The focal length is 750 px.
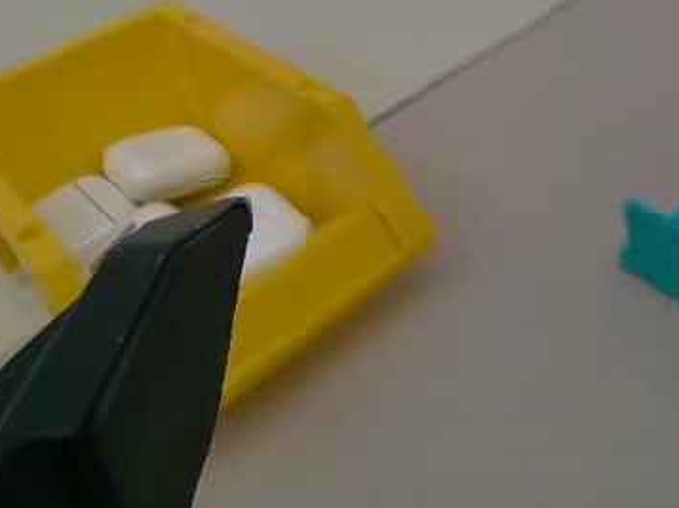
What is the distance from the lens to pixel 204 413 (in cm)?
8.7

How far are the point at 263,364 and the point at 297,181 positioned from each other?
0.09 meters

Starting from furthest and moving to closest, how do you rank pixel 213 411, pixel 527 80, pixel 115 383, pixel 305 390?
pixel 527 80 → pixel 305 390 → pixel 213 411 → pixel 115 383

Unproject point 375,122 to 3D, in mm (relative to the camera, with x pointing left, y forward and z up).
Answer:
(-18, 373, 66)

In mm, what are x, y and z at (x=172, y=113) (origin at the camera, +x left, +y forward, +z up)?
(77, 357, 66)

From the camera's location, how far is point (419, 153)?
13.69 inches

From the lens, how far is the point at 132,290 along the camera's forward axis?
7.4 cm

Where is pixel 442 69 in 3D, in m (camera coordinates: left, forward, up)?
(-0.055, 0.397, 0.100)

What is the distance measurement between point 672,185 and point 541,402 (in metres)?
0.12

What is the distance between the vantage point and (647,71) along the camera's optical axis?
36.4 cm

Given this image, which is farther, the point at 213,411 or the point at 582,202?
the point at 582,202

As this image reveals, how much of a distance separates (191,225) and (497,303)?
0.662ft

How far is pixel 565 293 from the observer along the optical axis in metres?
0.27

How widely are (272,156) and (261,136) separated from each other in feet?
0.03

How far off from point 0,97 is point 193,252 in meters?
0.27

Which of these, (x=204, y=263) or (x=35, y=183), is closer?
(x=204, y=263)

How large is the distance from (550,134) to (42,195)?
22.6 cm

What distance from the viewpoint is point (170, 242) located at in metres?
0.08

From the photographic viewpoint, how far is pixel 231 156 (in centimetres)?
34.7

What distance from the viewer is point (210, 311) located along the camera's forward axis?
89 mm

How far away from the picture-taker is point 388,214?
26.3 centimetres

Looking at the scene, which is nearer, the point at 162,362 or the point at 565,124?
the point at 162,362

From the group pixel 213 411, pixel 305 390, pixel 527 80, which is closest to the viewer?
pixel 213 411
